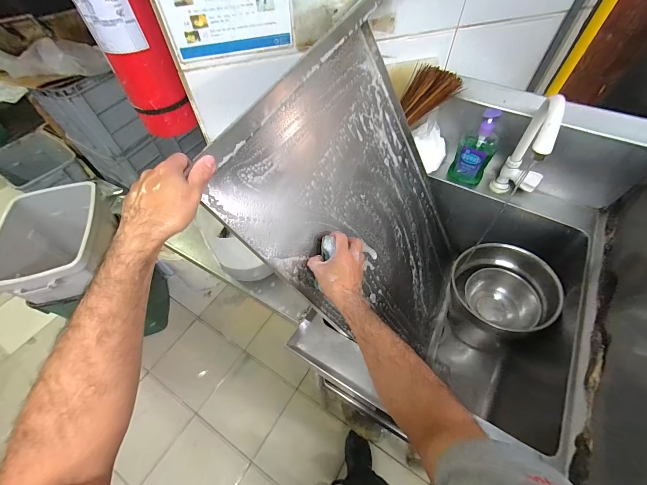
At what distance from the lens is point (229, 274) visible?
628 millimetres

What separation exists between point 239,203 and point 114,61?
481mm

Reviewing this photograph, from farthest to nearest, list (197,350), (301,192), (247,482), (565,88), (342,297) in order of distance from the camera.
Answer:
(197,350), (247,482), (565,88), (301,192), (342,297)

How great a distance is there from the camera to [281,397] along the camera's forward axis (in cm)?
128.4

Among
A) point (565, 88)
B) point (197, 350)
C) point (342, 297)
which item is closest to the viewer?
point (342, 297)

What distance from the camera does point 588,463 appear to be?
0.429m

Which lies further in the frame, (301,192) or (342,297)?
(301,192)

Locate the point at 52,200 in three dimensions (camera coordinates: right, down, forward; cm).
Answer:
(-99.6, -15.5, 110.4)

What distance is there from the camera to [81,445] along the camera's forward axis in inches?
9.42

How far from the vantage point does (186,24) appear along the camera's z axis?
0.528 m

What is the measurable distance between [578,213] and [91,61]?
61.59 inches

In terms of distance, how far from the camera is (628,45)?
2.431 ft

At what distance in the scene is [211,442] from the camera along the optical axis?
1182 mm

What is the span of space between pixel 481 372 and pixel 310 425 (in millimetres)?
743

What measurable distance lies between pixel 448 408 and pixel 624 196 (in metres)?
0.685

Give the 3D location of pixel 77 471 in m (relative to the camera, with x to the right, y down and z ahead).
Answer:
(-0.195, 0.181, 0.238)

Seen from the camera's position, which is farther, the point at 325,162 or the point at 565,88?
the point at 565,88

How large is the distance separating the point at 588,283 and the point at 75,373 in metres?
0.843

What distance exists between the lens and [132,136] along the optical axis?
4.264ft

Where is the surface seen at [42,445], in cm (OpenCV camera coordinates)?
(-21.1, 15.2, 22.6)

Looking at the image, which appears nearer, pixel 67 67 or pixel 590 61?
pixel 590 61

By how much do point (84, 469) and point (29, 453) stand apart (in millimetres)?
42

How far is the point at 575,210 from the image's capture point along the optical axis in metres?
0.754
